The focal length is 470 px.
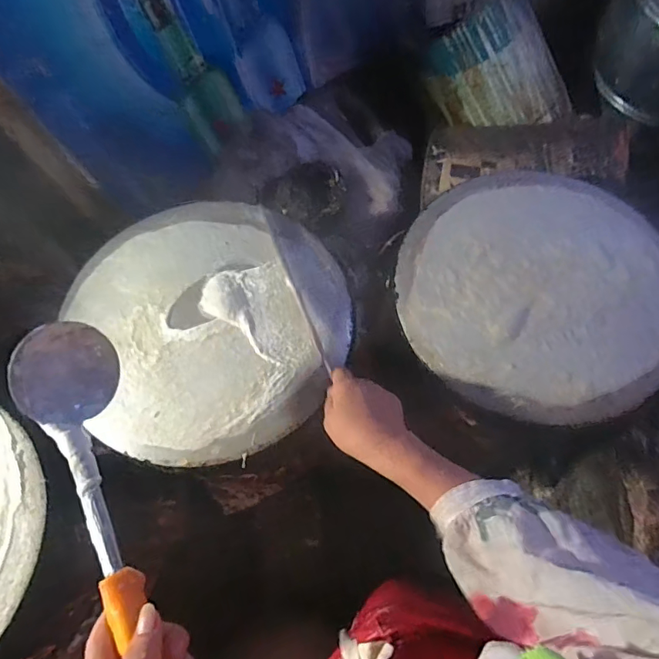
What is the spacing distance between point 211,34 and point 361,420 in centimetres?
69.1

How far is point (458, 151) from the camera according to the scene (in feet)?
2.843

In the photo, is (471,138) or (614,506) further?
(471,138)

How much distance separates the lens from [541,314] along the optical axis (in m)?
0.586

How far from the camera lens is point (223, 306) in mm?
610

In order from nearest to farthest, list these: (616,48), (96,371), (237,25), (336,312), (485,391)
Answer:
(96,371) < (485,391) < (336,312) < (237,25) < (616,48)

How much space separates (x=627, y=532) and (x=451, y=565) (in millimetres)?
420

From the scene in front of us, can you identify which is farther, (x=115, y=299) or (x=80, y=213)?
(x=80, y=213)

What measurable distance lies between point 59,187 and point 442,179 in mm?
670

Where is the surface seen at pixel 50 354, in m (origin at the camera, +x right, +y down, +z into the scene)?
(-0.252, 0.027, 0.438)

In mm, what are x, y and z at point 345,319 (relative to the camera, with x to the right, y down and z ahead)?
(23, -7, 619)

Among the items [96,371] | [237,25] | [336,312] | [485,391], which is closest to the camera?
[96,371]

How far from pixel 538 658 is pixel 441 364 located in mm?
376

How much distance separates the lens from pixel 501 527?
0.335 metres

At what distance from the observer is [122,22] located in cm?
70.8

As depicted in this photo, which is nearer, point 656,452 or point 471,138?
point 656,452

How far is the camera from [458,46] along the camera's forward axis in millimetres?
955

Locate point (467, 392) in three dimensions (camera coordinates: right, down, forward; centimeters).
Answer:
(17.2, 8.3, 57.0)

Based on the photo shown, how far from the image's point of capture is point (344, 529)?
130.6 centimetres

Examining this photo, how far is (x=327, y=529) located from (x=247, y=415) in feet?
2.887

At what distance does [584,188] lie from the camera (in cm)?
67.4

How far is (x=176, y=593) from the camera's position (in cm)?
107.4

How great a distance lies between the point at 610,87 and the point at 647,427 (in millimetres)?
772
